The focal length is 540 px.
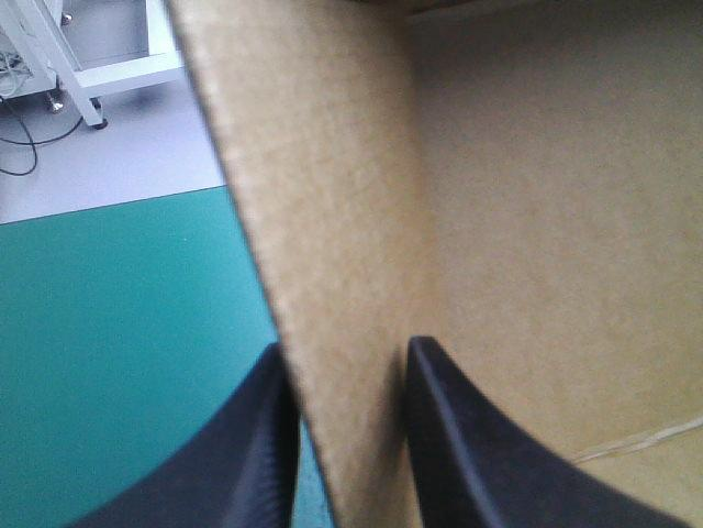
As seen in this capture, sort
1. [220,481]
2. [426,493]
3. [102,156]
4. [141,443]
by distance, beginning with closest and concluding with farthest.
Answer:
1. [220,481]
2. [426,493]
3. [141,443]
4. [102,156]

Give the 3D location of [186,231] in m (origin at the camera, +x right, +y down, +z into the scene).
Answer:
(-0.158, -0.005, 0.534)

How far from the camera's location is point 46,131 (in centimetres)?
164.1

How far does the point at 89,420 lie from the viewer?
1.387 feet

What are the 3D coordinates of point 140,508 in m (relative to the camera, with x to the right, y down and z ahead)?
(-0.024, 0.031, 0.063)

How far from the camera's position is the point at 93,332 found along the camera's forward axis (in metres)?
0.471

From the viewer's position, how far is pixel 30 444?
41.4 centimetres

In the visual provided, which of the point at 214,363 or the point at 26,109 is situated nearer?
the point at 214,363

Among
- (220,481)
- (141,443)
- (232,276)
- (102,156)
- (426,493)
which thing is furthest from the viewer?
(102,156)

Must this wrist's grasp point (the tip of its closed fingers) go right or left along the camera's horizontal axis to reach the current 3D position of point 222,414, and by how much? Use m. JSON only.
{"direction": "left", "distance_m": 0.021}

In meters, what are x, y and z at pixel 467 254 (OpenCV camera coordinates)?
(0.045, 0.007, 0.202)

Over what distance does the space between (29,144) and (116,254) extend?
52.68 inches

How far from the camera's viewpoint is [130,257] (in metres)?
0.518

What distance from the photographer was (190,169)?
1517mm

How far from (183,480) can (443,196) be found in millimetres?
146

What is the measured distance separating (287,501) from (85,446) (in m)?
0.384

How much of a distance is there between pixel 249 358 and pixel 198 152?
3.967 ft

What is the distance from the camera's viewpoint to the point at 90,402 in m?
0.432

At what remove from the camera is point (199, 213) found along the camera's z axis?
1.795 ft

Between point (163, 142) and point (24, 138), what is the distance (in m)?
0.429

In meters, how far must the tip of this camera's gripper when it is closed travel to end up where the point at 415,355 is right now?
0.020

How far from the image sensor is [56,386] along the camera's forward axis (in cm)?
44.2

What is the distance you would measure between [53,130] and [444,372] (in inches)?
71.54

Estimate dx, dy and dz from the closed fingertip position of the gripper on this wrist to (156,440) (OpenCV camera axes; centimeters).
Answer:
(-14.5, 12.2, 29.2)

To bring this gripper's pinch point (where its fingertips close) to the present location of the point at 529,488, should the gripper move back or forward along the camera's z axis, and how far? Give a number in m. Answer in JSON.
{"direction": "back", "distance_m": 0.055}

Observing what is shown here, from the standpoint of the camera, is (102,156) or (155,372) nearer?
(155,372)

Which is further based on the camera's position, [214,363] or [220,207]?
[220,207]
